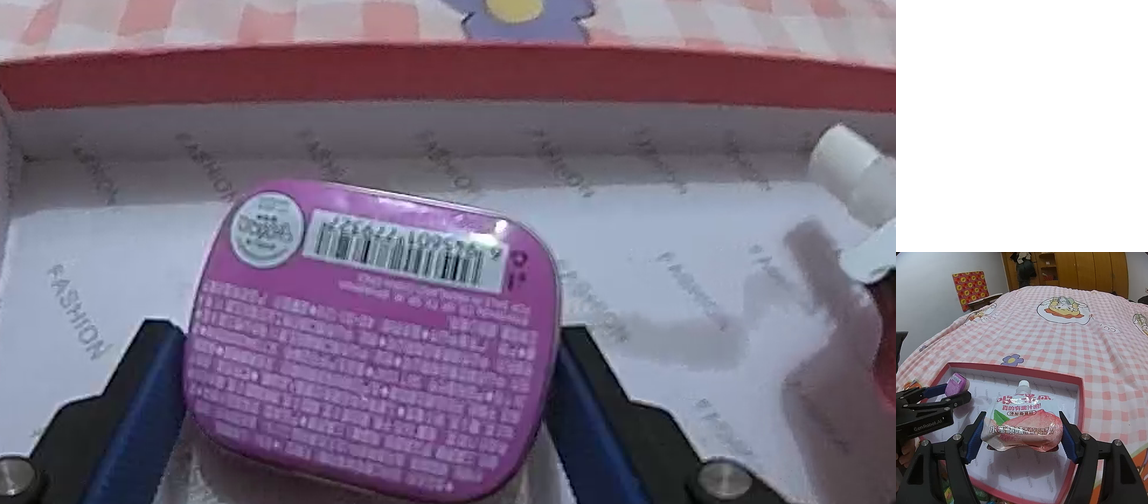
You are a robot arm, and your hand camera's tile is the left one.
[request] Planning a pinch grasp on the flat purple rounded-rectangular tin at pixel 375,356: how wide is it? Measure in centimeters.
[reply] My estimate is 5.6 centimeters.
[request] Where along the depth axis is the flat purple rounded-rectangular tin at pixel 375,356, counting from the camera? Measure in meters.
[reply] Depth: 0.101 meters.
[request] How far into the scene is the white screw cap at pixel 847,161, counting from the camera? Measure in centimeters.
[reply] Roughly 13.2 centimeters.
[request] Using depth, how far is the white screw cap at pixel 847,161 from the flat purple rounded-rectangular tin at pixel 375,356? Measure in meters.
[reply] Roughly 0.114 meters in a straight line.
